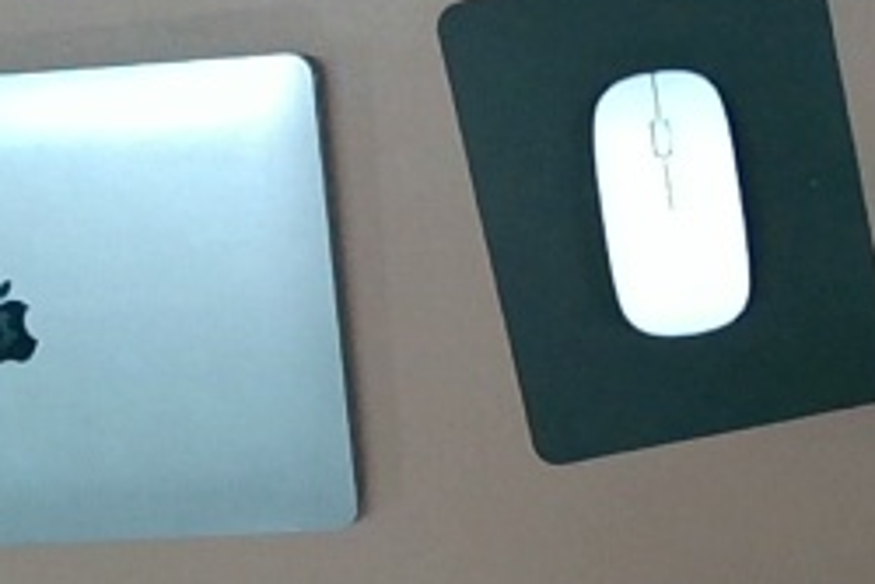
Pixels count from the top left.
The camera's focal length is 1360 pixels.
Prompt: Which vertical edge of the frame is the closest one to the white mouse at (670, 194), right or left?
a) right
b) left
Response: a

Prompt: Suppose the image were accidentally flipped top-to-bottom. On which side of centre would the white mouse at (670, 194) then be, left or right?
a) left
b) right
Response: b

